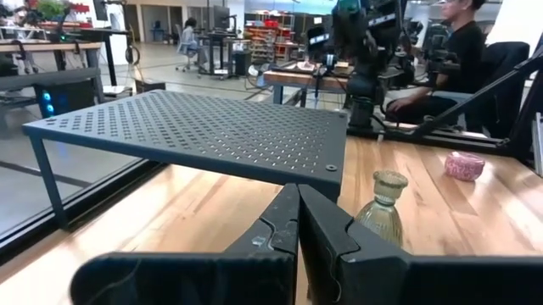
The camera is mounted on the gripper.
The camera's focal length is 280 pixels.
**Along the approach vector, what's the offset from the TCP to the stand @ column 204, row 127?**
Around 19.8 centimetres forward.

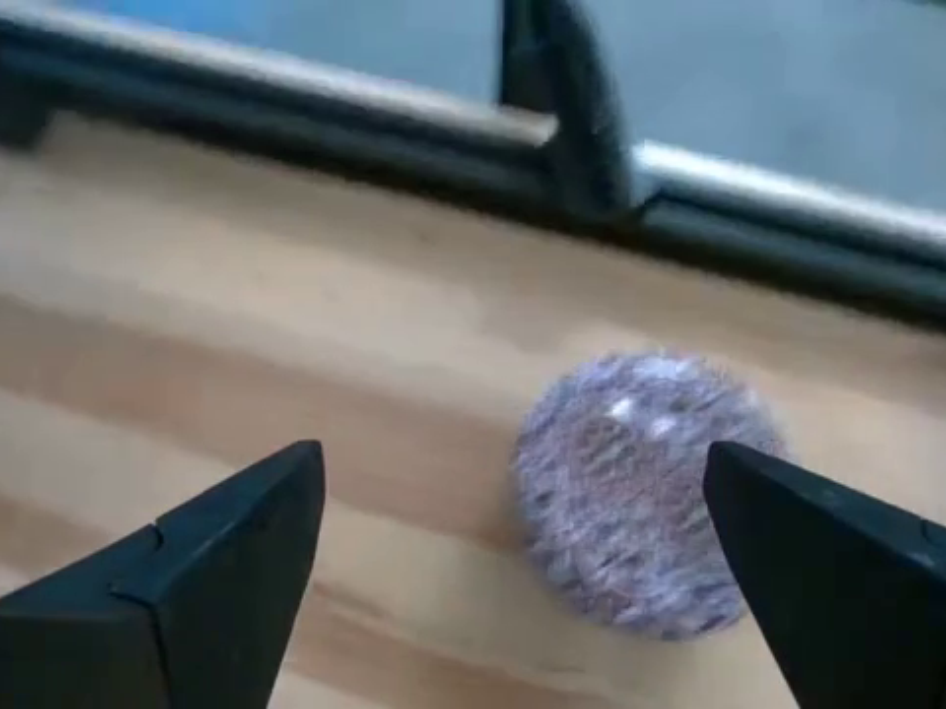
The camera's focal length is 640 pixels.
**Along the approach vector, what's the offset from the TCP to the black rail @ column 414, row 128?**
Around 12.0 centimetres forward.

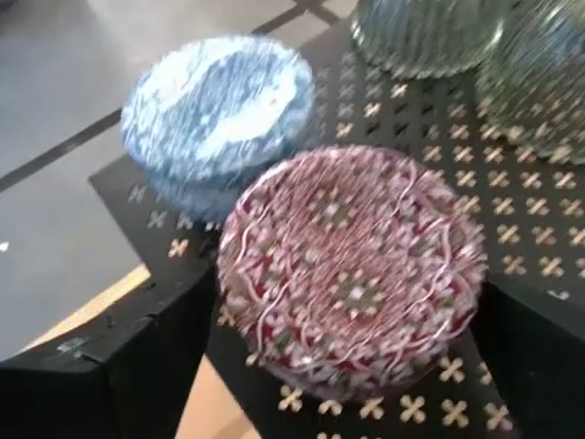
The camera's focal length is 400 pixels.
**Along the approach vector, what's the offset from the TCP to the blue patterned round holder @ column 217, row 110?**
Around 1.8 centimetres forward.

